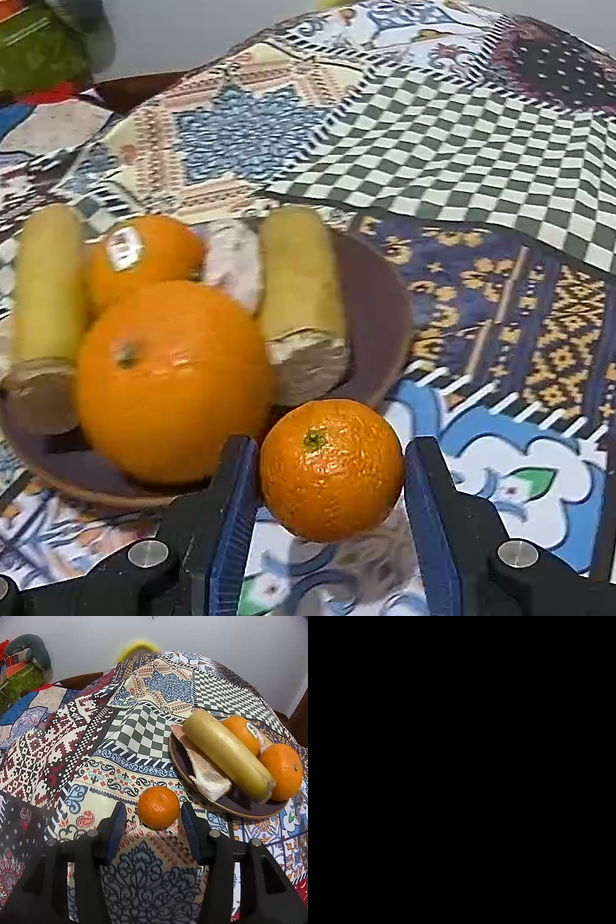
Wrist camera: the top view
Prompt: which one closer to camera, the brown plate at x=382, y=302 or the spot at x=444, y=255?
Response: The brown plate at x=382, y=302

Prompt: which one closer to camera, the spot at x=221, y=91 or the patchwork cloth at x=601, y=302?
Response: The patchwork cloth at x=601, y=302

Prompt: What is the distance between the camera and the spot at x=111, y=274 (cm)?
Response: 20.2 cm

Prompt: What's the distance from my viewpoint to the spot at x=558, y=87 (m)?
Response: 0.410 m

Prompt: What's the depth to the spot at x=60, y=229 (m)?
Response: 0.226 m

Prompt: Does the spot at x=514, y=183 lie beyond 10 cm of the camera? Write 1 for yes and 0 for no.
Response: 1

